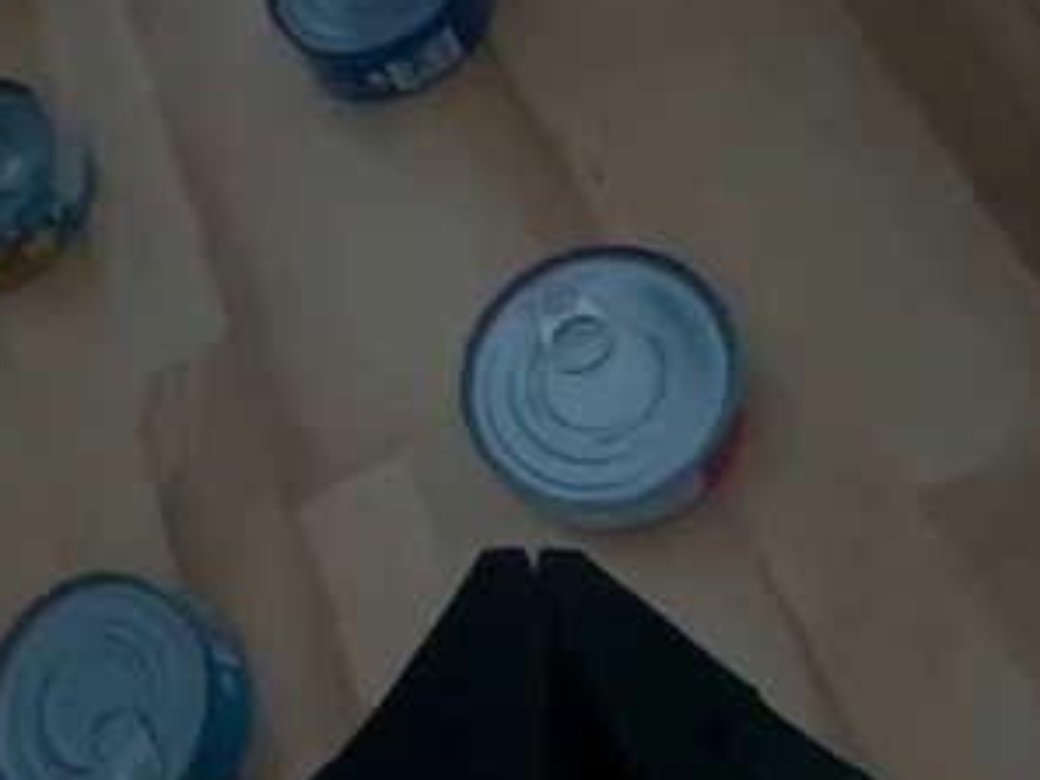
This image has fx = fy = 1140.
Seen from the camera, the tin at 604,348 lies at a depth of 34.6 centimetres.
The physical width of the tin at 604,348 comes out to 8.3 centimetres.
